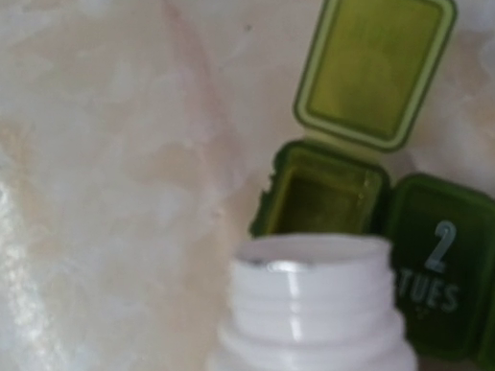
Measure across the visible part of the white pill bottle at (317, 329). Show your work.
Real size ≈ 2.7 cm
Endpoints: (219, 329), (404, 329)
Apparent size = 404 - 219 = 185 px
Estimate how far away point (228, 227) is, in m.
0.136
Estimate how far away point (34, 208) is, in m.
0.135
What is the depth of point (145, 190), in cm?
13.7
